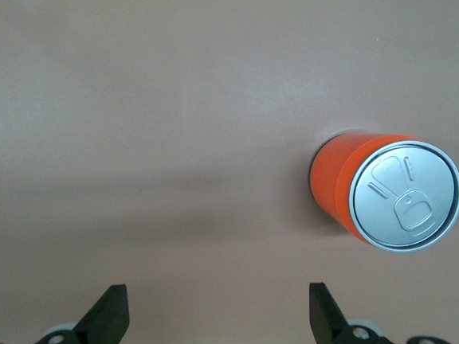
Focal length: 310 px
width of the can at (390, 188) in scene = 0.165 m
the can at (390, 188) size along longest axis = 0.250 m
depth to the grey lid at (406, 188) = 0.437 m
